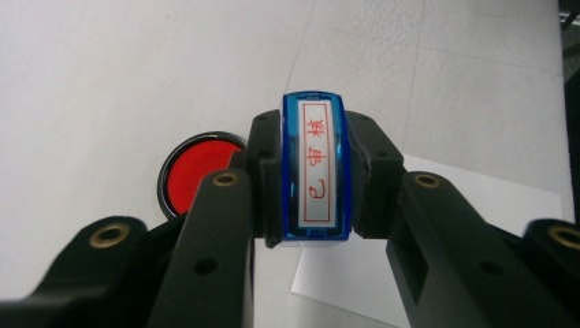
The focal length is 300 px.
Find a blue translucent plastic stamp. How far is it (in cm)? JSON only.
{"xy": [315, 131], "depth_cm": 10.1}
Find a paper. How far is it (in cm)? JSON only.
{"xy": [345, 278], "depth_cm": 17.5}
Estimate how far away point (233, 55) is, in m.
0.237
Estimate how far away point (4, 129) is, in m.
0.220
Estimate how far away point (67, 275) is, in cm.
5.1
